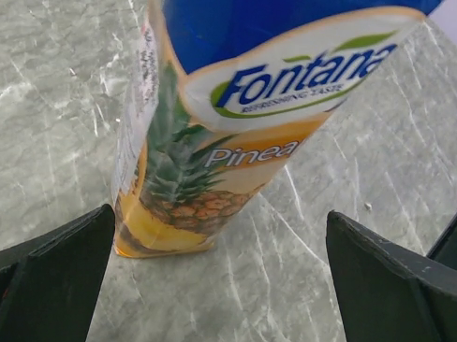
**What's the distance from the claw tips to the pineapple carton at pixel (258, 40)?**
Around 3.2 inches to the pineapple carton.

